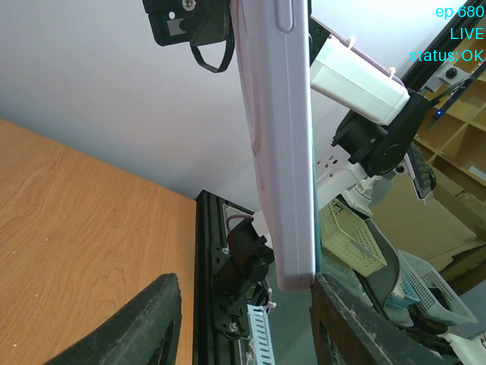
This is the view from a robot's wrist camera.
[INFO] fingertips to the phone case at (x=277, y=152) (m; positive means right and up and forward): [0.008, 0.047, -0.001]
